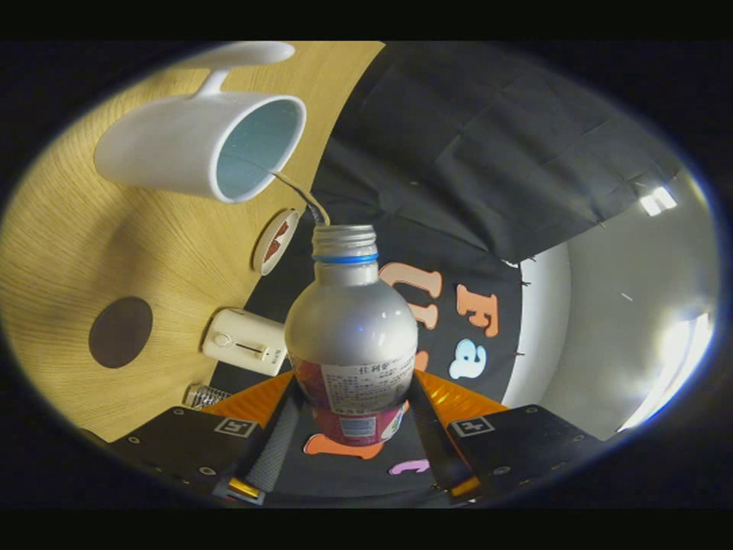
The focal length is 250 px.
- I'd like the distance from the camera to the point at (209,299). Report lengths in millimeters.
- 422 millimeters.
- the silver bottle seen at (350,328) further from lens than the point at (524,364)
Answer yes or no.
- No.
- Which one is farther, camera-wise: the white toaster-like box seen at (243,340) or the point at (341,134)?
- The point at (341,134).
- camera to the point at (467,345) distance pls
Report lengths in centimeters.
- 108.7 centimeters.
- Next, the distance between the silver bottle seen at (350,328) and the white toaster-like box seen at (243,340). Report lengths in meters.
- 0.510 meters.
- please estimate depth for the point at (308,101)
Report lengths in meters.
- 0.323 meters.
